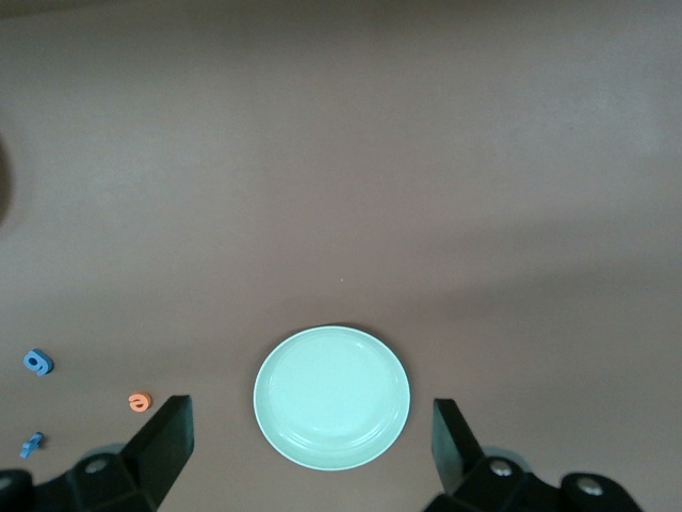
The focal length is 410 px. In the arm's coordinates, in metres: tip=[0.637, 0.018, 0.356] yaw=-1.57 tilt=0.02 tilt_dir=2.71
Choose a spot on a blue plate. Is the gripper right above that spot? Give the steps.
Blue plate: pixel (333, 388)
Where the gripper would land: (334, 267)
Offset right in the picture ≈ -0.004 m
Offset up in the picture ≈ -0.162 m
Picture right, in the arm's axes = (cos(yaw), sin(yaw)) = (cos(-1.57), sin(-1.57)) = (0.001, -1.000)
Picture up, in the arm's axes = (-sin(yaw), cos(yaw)) = (1.000, 0.001)
Move = offset right · picture right + offset up · picture up = -0.004 · (0.001, -1.000) + (-0.162) · (1.000, 0.001) = (-0.162, 0.004) m
New position = tip + move = (0.637, 0.018) + (-0.162, 0.004) = (0.475, 0.022) m
Distance to move = √((-0.162)² + 0.004²) = 0.162 m
Lined up (within 0.02 m)? 0.162 ≥ 0.02, so no
